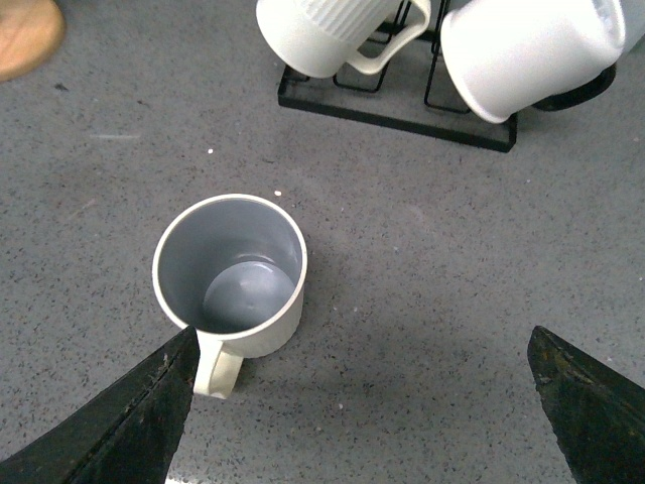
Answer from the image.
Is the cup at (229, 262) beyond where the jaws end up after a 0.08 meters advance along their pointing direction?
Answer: yes
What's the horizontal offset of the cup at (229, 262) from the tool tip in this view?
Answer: Looks like 0.080 meters to the left.
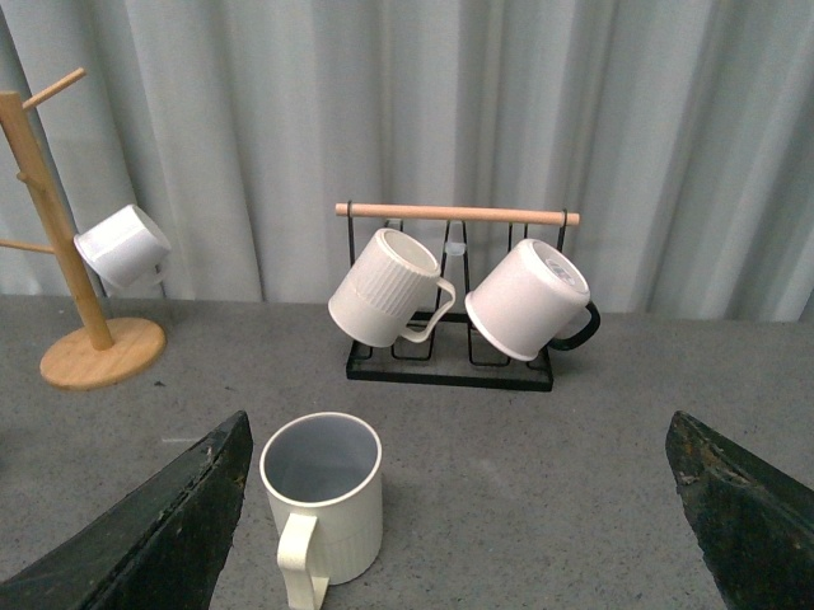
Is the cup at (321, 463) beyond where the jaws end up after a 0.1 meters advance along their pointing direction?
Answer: yes
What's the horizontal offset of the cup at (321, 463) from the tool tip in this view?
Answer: Looks like 0.077 meters to the left.
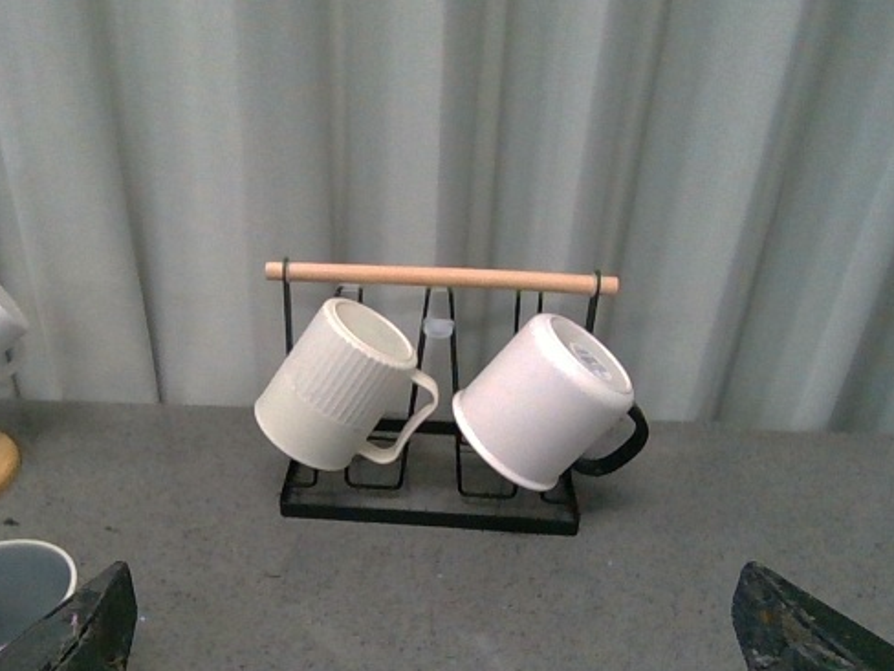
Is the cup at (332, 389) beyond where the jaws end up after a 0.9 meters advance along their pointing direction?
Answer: no
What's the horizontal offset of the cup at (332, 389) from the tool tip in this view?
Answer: Looks like 0.027 meters to the left.
